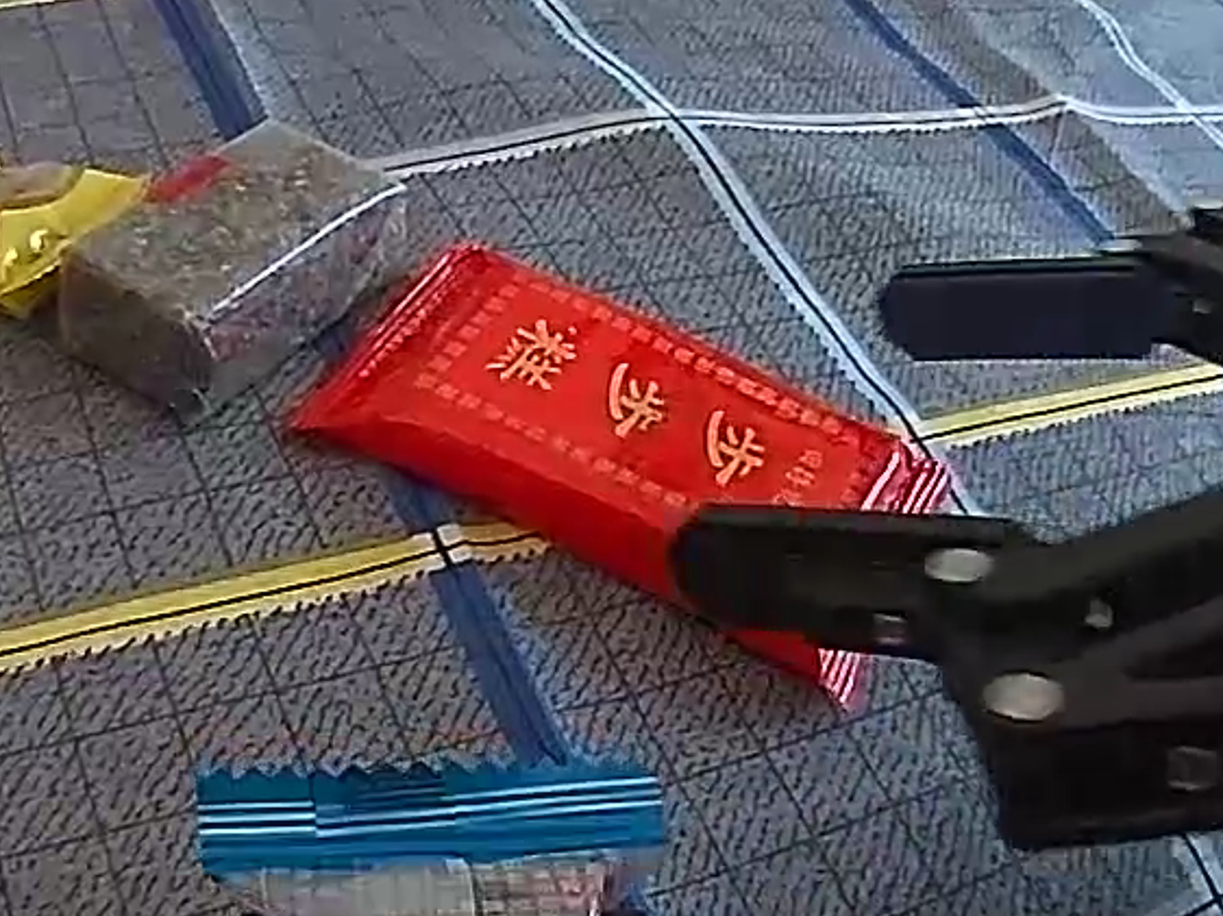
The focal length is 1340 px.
depth reading for the dark grey packet at pixel <242, 249> (m): 0.234
longest extent of the dark grey packet at pixel <242, 249> (m): 0.065
